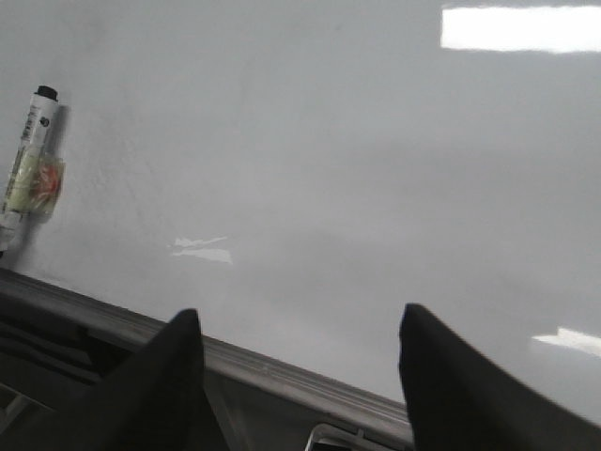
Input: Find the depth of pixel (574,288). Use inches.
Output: 8.9 in.
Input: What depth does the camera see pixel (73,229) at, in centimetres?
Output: 34.2 cm.
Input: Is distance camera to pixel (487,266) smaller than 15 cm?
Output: No.
